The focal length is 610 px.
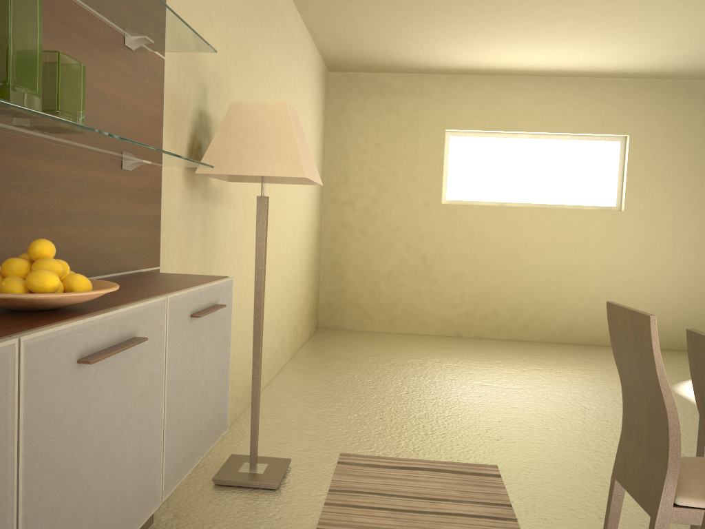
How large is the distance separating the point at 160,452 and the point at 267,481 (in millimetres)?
1330

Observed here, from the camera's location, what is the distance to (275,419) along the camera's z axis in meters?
3.84

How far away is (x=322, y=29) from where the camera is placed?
5.52m

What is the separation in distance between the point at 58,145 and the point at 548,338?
6243 mm

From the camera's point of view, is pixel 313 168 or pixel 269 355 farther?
pixel 269 355

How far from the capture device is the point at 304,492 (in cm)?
283

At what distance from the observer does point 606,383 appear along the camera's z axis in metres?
5.19

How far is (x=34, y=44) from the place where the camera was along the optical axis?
1212 mm

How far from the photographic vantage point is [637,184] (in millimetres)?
6806

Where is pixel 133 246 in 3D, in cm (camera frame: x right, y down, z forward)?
(-78, -6, 217)

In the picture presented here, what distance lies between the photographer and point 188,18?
269 centimetres

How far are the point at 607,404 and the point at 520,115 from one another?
3.59 m

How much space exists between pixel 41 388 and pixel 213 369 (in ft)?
3.21

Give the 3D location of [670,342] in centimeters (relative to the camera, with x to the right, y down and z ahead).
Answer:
(358, 88, 688)

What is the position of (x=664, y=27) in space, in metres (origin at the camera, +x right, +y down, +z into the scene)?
(2.60, -1.97, 5.08)

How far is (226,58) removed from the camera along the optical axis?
10.7 ft

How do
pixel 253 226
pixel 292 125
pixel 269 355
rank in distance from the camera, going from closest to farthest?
pixel 292 125
pixel 253 226
pixel 269 355

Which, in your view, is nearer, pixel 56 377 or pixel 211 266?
pixel 56 377

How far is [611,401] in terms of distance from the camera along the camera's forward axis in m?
4.63

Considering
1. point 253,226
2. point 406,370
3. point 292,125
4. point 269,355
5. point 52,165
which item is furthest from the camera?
point 406,370

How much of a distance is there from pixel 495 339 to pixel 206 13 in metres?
5.17

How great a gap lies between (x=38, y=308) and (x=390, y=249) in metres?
5.98

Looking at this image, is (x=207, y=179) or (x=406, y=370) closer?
(x=207, y=179)
